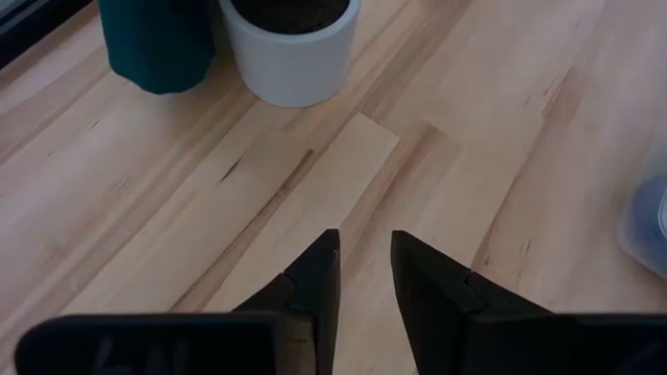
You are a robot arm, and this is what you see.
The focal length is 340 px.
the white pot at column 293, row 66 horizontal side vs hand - left
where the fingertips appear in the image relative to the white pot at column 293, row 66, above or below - below
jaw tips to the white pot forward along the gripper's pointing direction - 14.5 cm
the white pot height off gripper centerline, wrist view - up 5.7 cm
